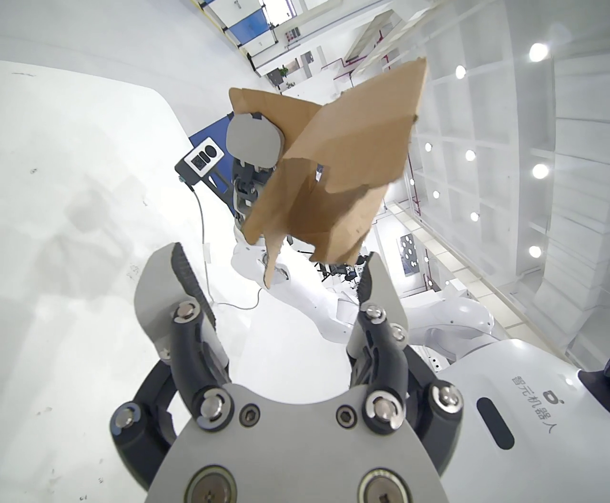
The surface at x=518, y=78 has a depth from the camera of 3.29 m.
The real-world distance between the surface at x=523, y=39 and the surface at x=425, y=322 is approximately 5.25 m.
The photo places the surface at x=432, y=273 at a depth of 6.88 m.
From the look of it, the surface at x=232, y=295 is 0.56 m from the camera.
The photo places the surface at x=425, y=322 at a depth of 0.52 m.
